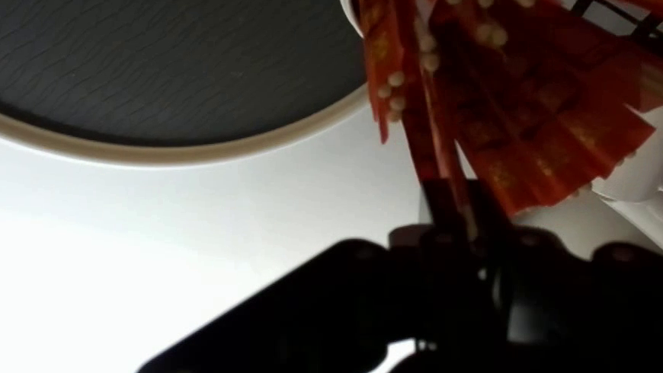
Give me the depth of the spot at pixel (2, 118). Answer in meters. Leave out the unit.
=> 0.382
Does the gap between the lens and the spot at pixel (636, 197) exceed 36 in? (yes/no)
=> no
